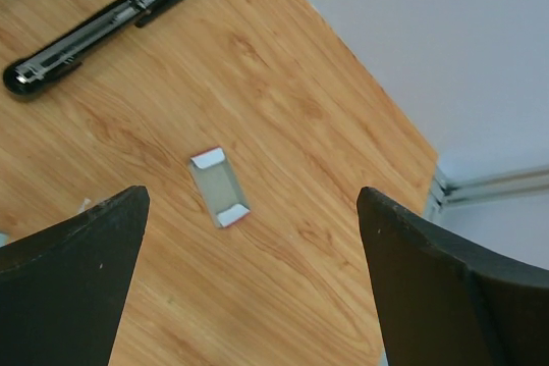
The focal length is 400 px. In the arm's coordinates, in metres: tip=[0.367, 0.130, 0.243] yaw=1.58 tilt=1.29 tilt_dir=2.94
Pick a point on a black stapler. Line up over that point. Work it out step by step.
Black stapler: at (29, 75)
Spot straight below the gripper: (95, 247)
Gap right in the image ≈ -0.074 m
Gap up in the image ≈ 0.122 m
Image right, in the arm's axes = (cos(yaw), sin(yaw)) = (cos(1.58), sin(1.58)) = (-0.009, 1.000)
Image up, in the arm's axes = (-sin(yaw), cos(yaw)) = (-1.000, -0.009)
Move = gap right × image right + gap up × image up = -0.074 × (-0.009, 1.000) + 0.122 × (-1.000, -0.009) = (-0.121, -0.075) m
New position = tip + move = (0.367, 0.130) + (-0.121, -0.075) = (0.246, 0.055) m
Length of the move = √((-0.121)² + (-0.075)²) = 0.142 m
Lined up to begin with (within 0.02 m)? 0.142 ≥ 0.02, so no
